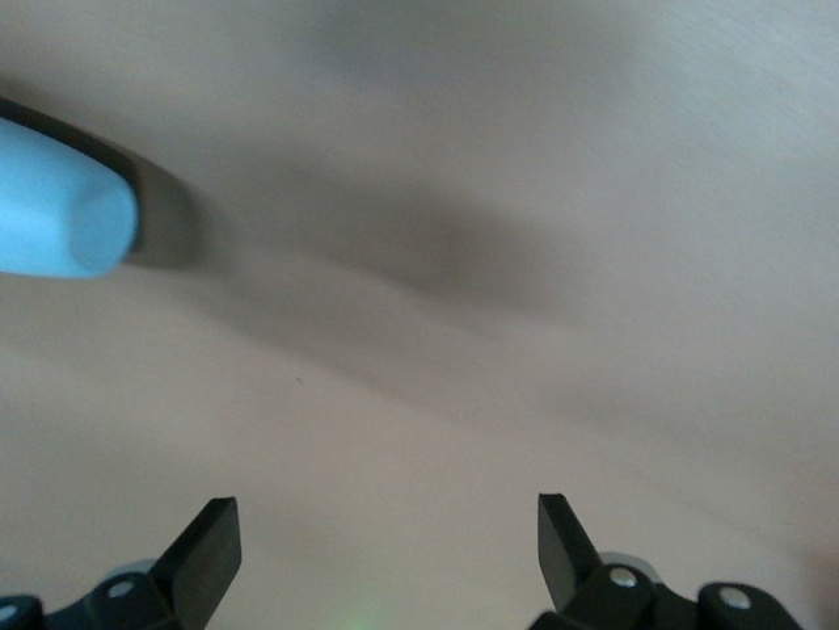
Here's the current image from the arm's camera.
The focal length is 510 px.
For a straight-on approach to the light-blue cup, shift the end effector 0.147m left and 0.100m up.
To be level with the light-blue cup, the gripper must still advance 0.074m.
